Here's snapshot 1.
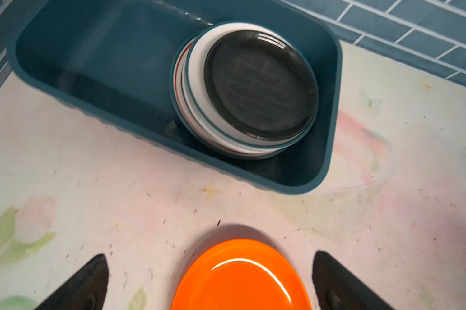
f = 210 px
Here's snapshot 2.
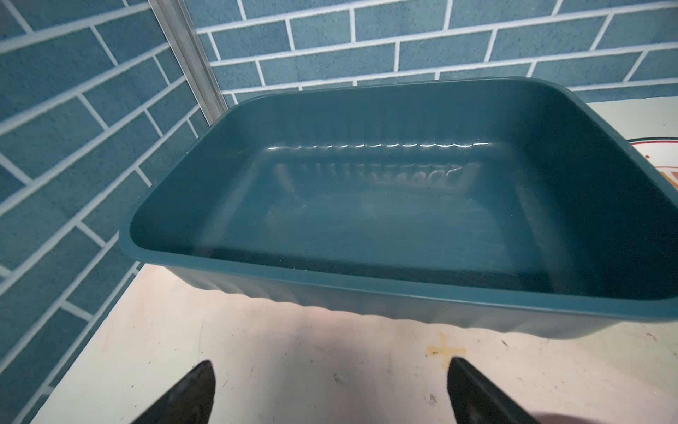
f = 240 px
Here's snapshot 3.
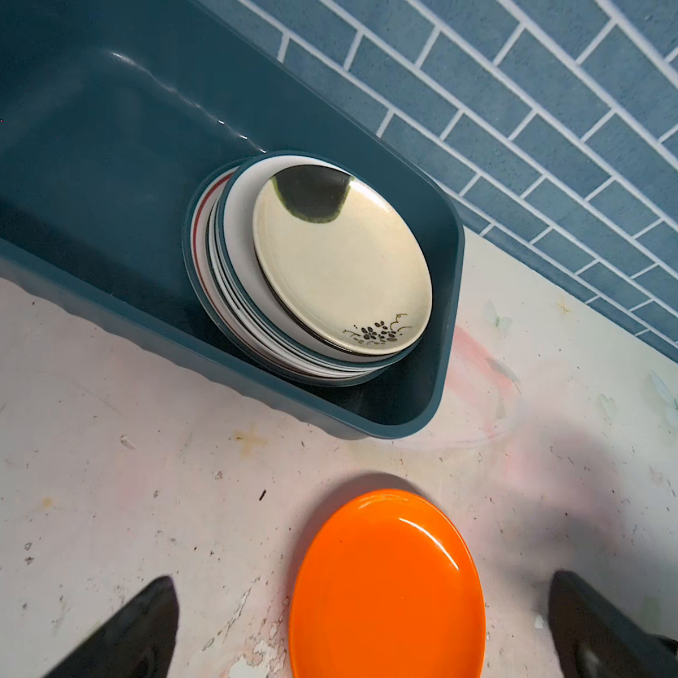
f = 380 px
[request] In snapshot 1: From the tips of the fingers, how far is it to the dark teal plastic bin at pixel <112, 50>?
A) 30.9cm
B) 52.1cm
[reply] A
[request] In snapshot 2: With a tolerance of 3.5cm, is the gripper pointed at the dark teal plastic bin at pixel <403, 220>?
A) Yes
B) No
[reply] B
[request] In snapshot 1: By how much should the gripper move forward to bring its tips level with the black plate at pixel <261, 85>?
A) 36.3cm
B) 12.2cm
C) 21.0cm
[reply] C
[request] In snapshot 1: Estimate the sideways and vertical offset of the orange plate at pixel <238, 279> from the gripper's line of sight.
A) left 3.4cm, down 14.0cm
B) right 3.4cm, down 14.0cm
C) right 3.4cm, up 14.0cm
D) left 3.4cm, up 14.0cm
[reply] B
